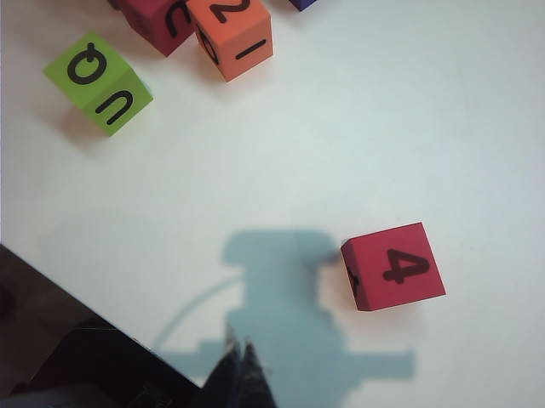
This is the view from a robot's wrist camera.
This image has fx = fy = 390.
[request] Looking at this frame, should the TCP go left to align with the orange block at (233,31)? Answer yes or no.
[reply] Yes
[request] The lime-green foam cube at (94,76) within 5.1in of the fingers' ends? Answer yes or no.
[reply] No
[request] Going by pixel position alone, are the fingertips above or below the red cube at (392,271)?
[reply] Below
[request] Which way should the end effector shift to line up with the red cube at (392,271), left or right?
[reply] Right
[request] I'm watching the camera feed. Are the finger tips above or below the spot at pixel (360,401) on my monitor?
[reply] Above
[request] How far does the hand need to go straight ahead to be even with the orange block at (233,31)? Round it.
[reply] 27cm
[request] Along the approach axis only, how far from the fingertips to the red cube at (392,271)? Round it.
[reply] 14cm
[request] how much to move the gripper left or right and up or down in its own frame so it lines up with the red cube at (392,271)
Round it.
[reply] Right by 8cm, then down by 9cm
